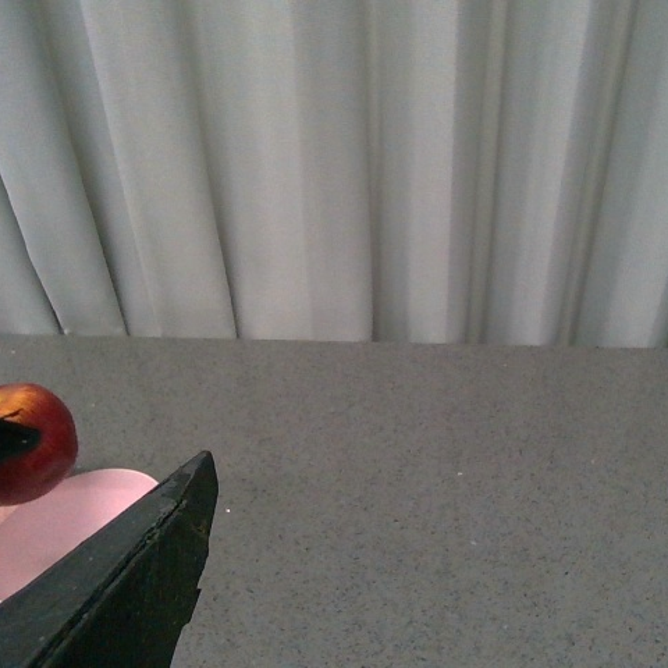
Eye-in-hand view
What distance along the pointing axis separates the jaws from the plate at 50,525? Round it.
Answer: 0.22 meters forward.
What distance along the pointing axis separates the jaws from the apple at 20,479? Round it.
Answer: 0.17 meters forward.
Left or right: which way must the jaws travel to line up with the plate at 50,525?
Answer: Hmm, left.
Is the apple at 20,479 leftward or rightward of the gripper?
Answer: From what I can see, left.
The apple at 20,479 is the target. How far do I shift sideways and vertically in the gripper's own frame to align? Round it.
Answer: Move the gripper 0.23 meters left and 0.17 meters down.
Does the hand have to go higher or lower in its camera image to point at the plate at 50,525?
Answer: Head down to aim at the plate at 50,525.
